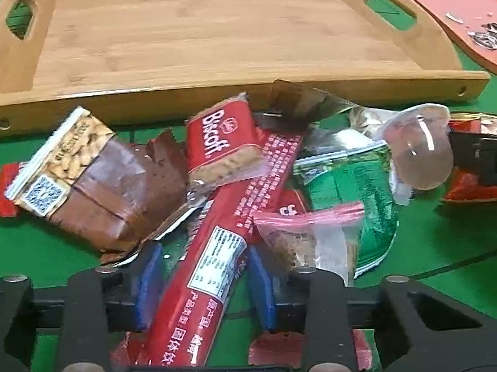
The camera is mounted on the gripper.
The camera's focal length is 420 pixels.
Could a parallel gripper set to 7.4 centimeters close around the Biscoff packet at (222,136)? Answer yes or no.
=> Yes
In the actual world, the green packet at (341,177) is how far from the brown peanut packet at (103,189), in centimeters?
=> 10.6 centimeters
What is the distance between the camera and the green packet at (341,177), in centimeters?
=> 18.5 centimeters
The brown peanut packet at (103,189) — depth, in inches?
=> 6.9 inches
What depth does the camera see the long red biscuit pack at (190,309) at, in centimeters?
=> 13.1 centimeters
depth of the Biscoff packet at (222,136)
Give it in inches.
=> 7.7 inches
